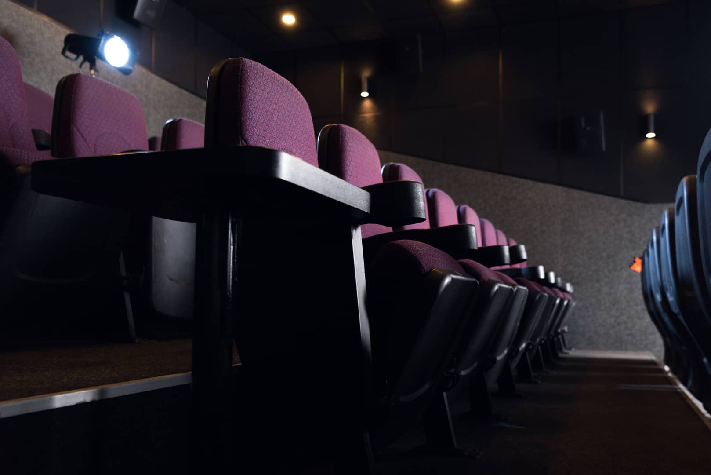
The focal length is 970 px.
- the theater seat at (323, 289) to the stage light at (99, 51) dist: 3.2 m.
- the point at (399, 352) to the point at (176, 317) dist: 1.0 m.
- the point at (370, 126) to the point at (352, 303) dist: 4.8 m.
